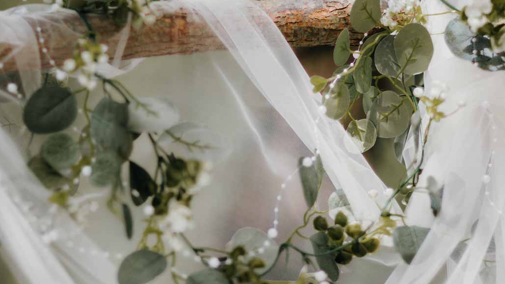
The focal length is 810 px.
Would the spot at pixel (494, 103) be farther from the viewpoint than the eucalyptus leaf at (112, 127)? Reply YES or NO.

YES

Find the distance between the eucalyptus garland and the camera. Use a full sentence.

Seen from the camera, the eucalyptus garland lies at a depth of 802 mm.

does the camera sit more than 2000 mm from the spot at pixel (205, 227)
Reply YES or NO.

NO

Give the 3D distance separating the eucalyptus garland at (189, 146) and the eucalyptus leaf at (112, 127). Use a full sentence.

The segment joining the eucalyptus garland at (189, 146) and the eucalyptus leaf at (112, 127) has a length of 78 mm.

